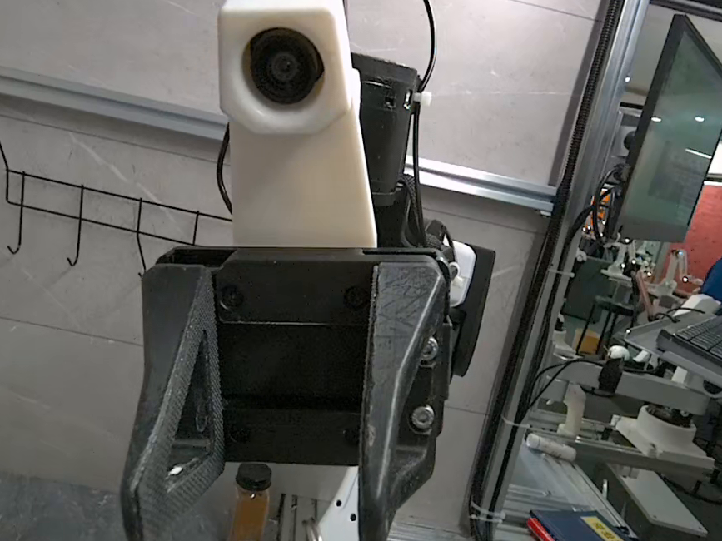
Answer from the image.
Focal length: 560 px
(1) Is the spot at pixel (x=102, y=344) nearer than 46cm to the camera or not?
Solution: No.
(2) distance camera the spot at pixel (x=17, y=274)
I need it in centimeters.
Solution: Roughly 73.1cm.
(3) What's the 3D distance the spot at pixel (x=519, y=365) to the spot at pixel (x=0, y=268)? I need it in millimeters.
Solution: ~714mm
